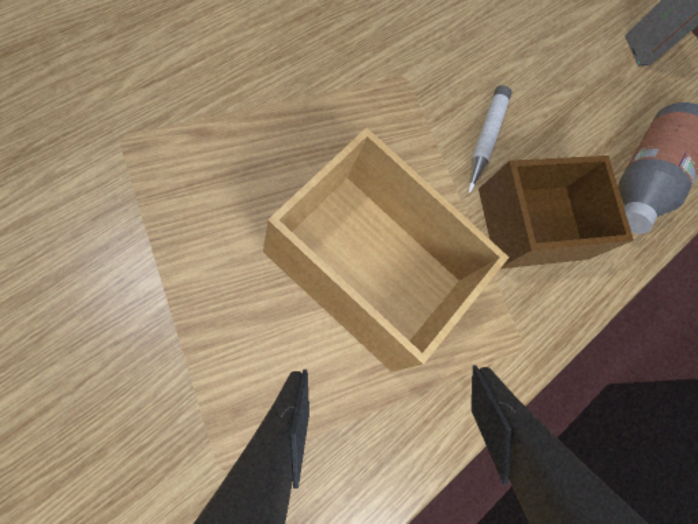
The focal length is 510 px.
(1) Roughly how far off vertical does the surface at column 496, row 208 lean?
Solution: about 0 degrees
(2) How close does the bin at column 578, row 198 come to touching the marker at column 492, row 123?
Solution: about 0.6 centimeters
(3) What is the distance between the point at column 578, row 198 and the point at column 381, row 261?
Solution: about 21.0 centimeters
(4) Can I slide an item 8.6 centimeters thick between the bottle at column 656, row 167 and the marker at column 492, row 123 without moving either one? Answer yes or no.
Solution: yes
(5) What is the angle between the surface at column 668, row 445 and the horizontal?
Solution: about 90 degrees
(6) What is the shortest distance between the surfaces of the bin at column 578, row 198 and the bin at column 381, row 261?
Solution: about 3.5 centimeters
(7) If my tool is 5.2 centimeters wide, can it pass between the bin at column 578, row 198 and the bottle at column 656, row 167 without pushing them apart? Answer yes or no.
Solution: no
